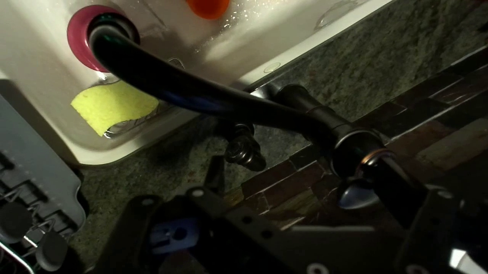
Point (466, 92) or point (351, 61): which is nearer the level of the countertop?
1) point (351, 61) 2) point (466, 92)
1
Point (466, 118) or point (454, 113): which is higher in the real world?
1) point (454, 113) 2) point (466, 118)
2
